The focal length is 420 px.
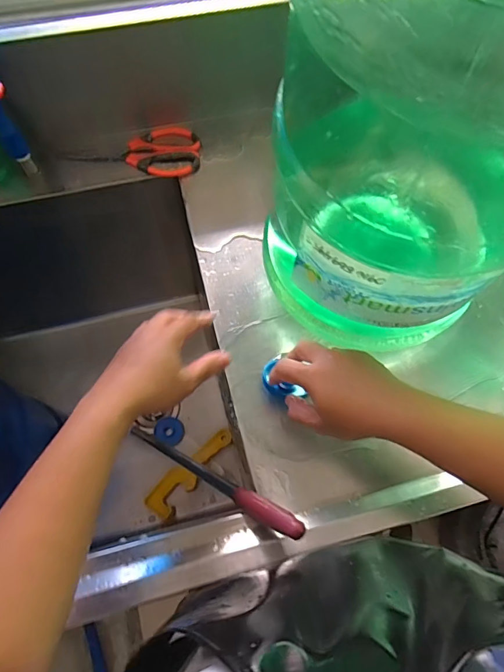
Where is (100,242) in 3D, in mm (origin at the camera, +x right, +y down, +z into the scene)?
(-420, -259, 1150)

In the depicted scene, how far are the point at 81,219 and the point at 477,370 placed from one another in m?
1.002

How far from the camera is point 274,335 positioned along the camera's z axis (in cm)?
51.3

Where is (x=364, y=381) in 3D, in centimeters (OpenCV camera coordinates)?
(10.1, 4.1, 37.3)

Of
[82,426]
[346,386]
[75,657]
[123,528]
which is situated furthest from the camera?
[75,657]

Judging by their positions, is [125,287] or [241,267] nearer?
[241,267]

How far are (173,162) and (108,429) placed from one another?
1.338 ft

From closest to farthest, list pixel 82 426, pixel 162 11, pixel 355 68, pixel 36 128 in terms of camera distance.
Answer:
pixel 355 68 < pixel 82 426 < pixel 162 11 < pixel 36 128

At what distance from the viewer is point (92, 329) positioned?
1159 millimetres

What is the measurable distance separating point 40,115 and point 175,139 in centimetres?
18.7

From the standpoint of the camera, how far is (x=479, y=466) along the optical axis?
0.325 m

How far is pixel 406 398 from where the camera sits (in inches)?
13.96

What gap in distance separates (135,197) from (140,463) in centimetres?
73.0

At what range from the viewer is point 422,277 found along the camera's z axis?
32.6 centimetres

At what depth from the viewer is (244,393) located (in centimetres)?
48.1

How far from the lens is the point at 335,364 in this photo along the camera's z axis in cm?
38.7

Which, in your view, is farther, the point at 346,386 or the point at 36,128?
the point at 36,128

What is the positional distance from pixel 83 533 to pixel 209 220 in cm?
40.9

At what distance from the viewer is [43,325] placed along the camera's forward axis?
3.491 feet

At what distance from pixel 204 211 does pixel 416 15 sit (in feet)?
1.399

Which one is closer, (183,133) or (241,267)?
(241,267)

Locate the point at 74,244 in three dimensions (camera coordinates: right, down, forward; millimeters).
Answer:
(-471, -242, 1102)

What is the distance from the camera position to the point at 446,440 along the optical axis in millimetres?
337
